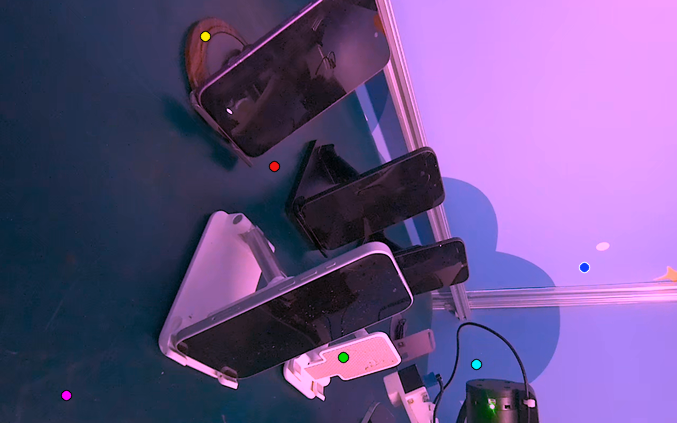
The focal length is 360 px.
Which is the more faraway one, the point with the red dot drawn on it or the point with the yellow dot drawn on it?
The point with the red dot drawn on it
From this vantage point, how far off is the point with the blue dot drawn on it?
Roughly 75.6 centimetres
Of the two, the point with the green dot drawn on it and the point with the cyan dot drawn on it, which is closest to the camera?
The point with the green dot drawn on it
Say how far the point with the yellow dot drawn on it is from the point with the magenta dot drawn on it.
Roughly 23.9 centimetres
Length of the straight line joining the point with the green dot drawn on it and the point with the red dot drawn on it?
Roughly 18.5 centimetres
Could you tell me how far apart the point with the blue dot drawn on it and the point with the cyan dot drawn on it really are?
Roughly 32.3 centimetres
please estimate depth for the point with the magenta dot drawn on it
Roughly 18.5 centimetres
